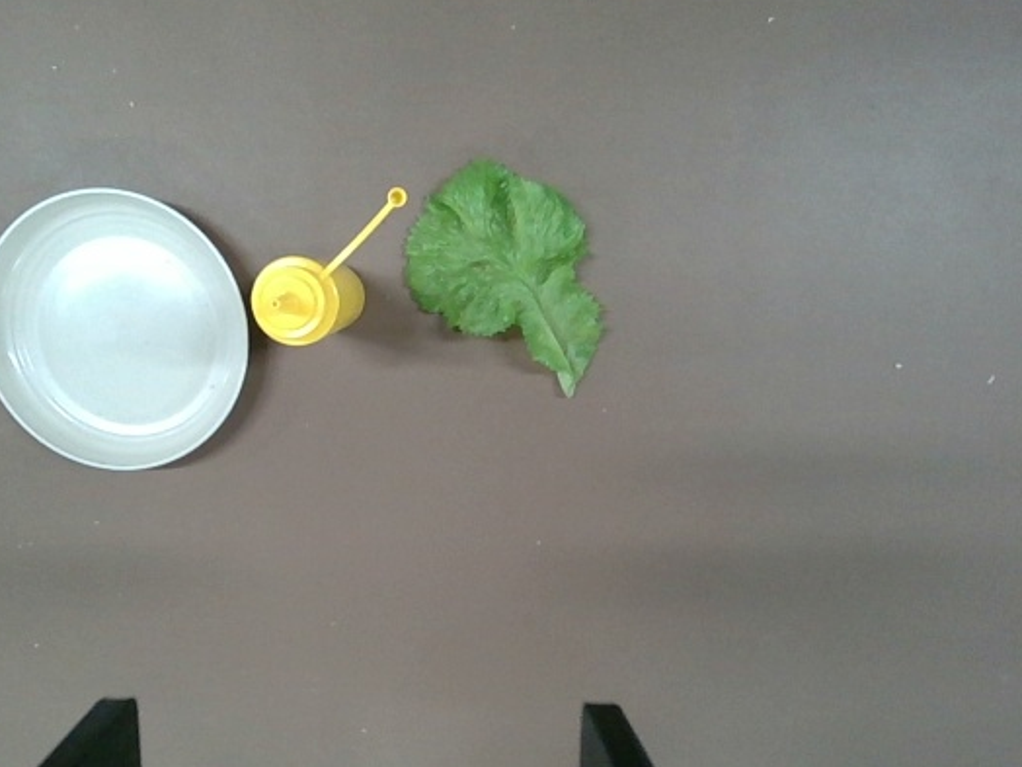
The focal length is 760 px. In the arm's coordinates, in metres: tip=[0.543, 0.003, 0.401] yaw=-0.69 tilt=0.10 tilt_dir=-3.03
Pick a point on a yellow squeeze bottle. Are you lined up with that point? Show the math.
Yellow squeeze bottle: at (305, 297)
Where the gripper would land: (433, 426)
Offset right in the image ≈ -0.061 m
Offset up in the image ≈ 0.092 m
Image right, in the arm's axes = (cos(yaw), sin(yaw)) = (cos(-0.69), sin(-0.69)) = (0.771, -0.637)
Image up, in the arm's axes = (-sin(yaw), cos(yaw)) = (0.637, 0.771)
Move = offset right · image right + offset up · image up = -0.061 · (0.771, -0.637) + 0.092 · (0.637, 0.771) = (0.012, 0.110) m
Goal = tip + move = (0.543, 0.003) + (0.012, 0.110) = (0.555, 0.113) m
Length of the move = √(0.012² + 0.110²) = 0.111 m
Lined up (within 0.02 m)? 0.111 ≥ 0.02, so no
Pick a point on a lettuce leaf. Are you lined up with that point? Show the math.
Lettuce leaf: at (496, 242)
Where the gripper would land: (433, 426)
Offset right in the image ≈ 0.044 m
Offset up in the image ≈ 0.129 m
Image right, in the arm's axes = (cos(yaw), sin(yaw)) = (cos(-0.69), sin(-0.69)) = (0.771, -0.637)
Image up, in the arm's axes = (-sin(yaw), cos(yaw)) = (0.637, 0.771)
Move = offset right · image right + offset up · image up = 0.044 · (0.771, -0.637) + 0.129 · (0.637, 0.771) = (0.116, 0.071) m
Goal = tip + move = (0.543, 0.003) + (0.116, 0.071) = (0.659, 0.074) m
Length of the move = √(0.116² + 0.071²) = 0.136 m
Lined up (within 0.02 m)? 0.136 ≥ 0.02, so no
